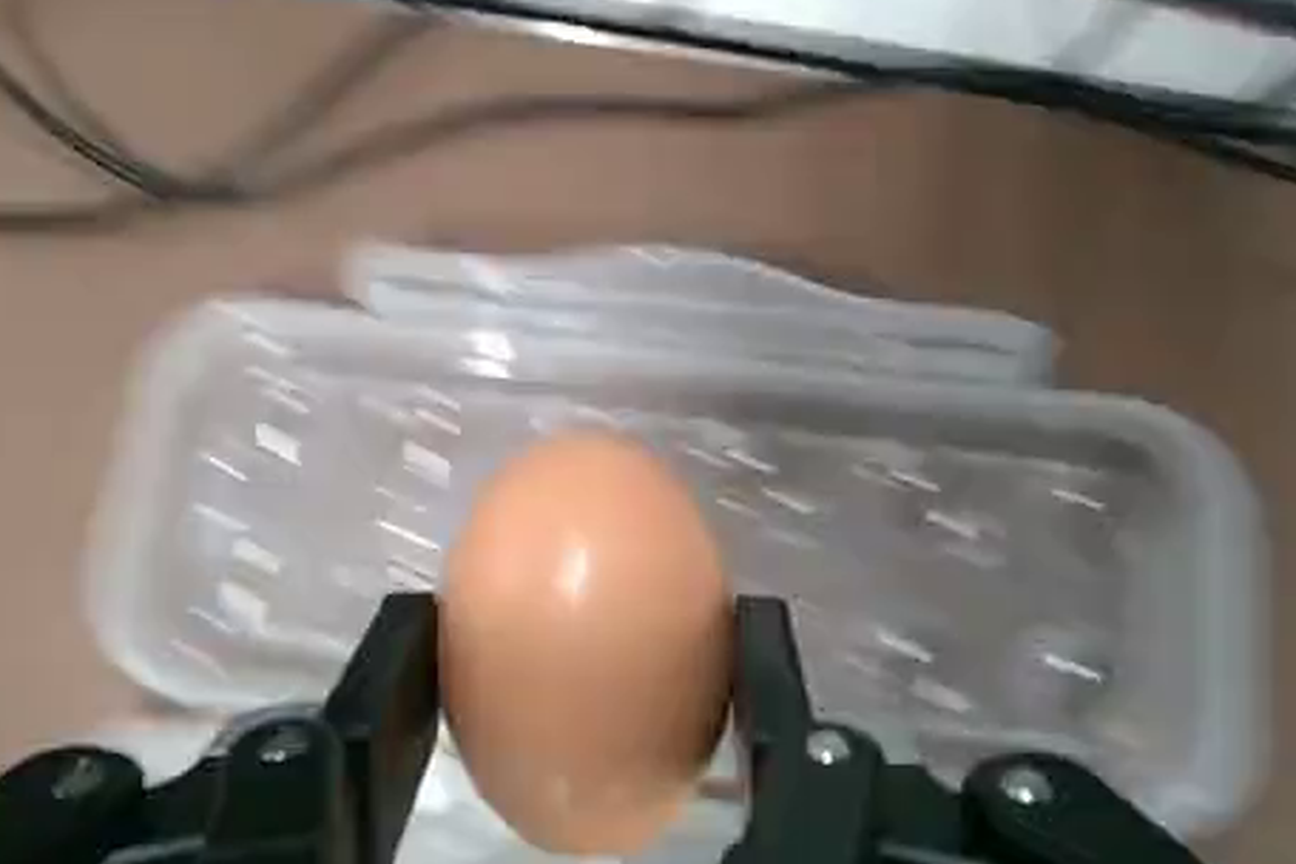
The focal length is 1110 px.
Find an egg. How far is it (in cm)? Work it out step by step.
Location: (581, 586)
Edge pixels: (586, 433), (586, 854)
Apparent size = 854 - 433 = 421 px
Real size ≈ 5.9 cm
Distance = focal length × real size / apparent size = 1110 × 5.9 / 421 = 15.6 cm
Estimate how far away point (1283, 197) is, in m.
0.326
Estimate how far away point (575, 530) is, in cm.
15.3
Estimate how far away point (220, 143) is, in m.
0.348
